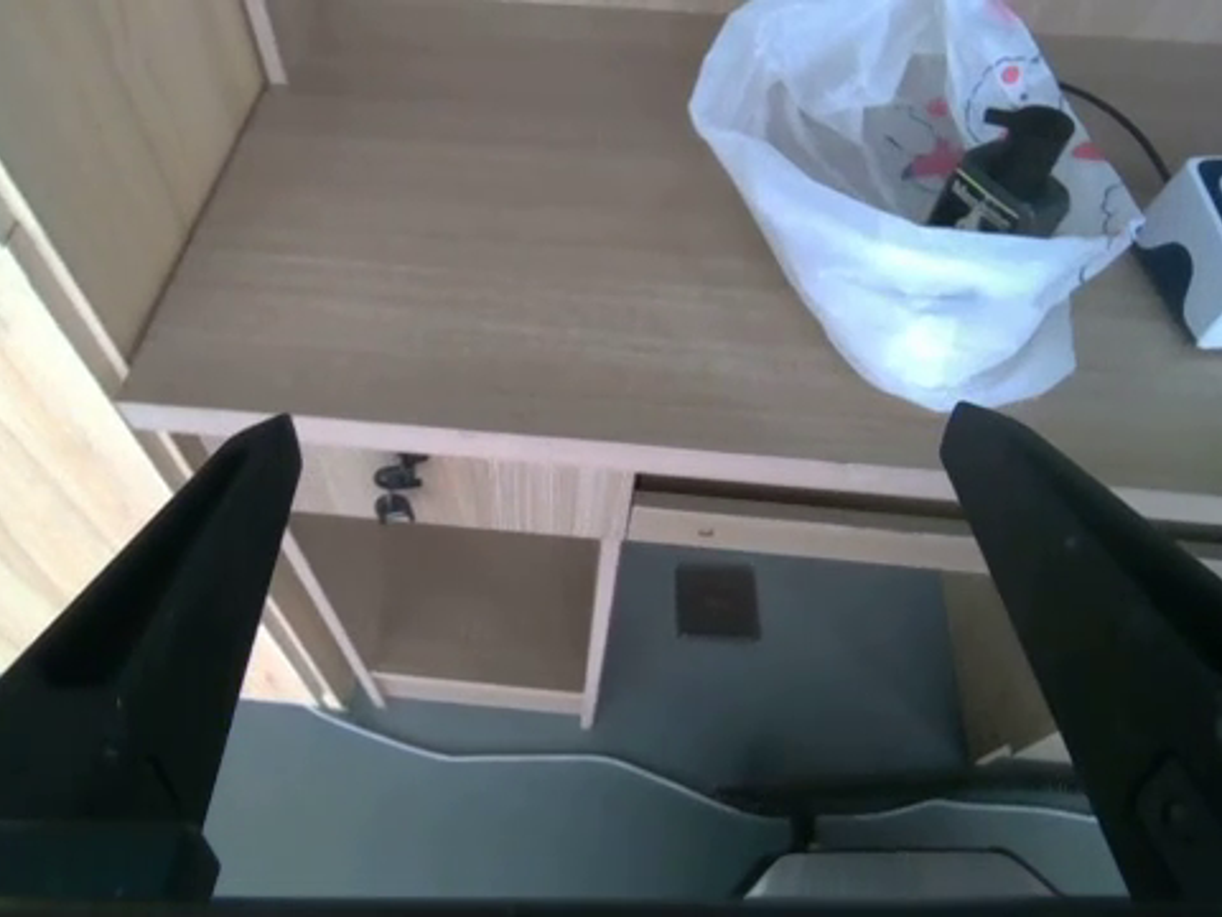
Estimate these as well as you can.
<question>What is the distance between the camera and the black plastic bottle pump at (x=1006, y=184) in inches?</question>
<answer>18.6in</answer>
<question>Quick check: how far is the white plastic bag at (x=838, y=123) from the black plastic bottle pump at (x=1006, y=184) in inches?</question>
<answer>8.3in</answer>
